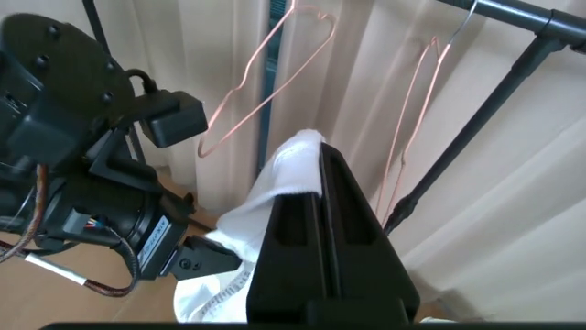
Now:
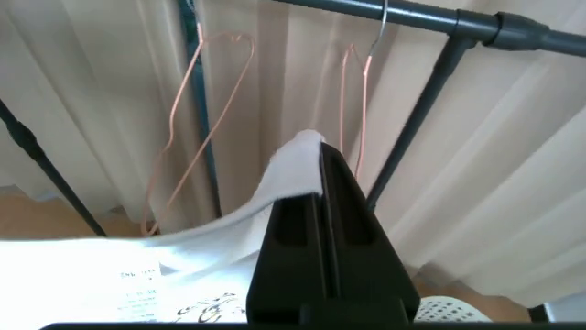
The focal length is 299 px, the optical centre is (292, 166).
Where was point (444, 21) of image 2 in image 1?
[535, 19]
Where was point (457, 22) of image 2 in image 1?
[549, 21]
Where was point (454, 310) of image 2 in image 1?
out of view
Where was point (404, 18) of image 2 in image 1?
[493, 11]
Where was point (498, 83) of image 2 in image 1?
[573, 109]
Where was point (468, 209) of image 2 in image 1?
[508, 239]
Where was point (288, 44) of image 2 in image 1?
[366, 33]
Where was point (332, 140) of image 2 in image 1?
[384, 139]
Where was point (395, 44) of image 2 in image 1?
[471, 49]
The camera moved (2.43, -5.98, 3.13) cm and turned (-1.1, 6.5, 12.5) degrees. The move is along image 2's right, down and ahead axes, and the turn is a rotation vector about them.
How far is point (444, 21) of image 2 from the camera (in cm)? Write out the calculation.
Match in image 1: (535, 19)
Lens distortion: small
Without the rotation = (535, 19) rotated by (1.1, -6.5, -12.5) degrees = (451, -20)
Disparity in y = -20 - 21 = -41 px
Pixels from centre = -20 - 166 = -186 px
Depth = (focal length · move down - pixels from centre · move ahead) / disparity = (299 · (-5.98) - (-186) · 3.13) / (-41) = (-1788.02 - (-582.18)) / (-41) = -1205.84 / (-41) = 29.4 cm
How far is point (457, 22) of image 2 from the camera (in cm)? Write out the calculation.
Match in image 1: (549, 21)
Lens distortion: small
Without the rotation = (549, 21) rotated by (1.1, -6.5, -12.5) degrees = (463, -20)
Disparity in y = -20 - 22 = -42 px
Pixels from centre = -20 - 166 = -186 px
Depth = (focal length · move down - pixels from centre · move ahead) / disparity = (299 · (-5.98) - (-186) · 3.13) / (-42) = (-1788.02 - (-582.18)) / (-42) = -1205.84 / (-42) = 28.7 cm
